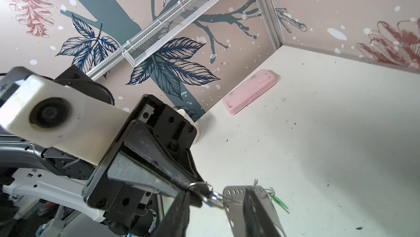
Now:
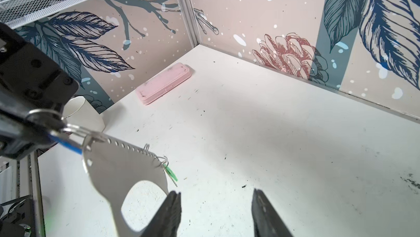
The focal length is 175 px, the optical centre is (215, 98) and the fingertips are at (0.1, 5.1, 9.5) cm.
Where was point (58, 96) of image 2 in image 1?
[185, 142]
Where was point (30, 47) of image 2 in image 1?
[167, 108]
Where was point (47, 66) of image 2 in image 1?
[176, 119]
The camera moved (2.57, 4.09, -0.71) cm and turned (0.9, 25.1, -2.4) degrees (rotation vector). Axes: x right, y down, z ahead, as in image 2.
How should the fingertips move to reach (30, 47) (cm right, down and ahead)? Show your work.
Same point in image 1: (167, 108)
Lens distortion: small, but non-square pixels can throw off triangulation
Depth ≈ 14.1 cm
Right of the camera ≈ -14.9 cm
Down from the camera ≈ -3.8 cm
From the fingertips = (right, down, depth) - fingertips = (-14.9, -3.8, 14.1) - (0.1, 5.1, 9.5) = (-15.0, -8.9, 4.6) cm
Between the fingers? no
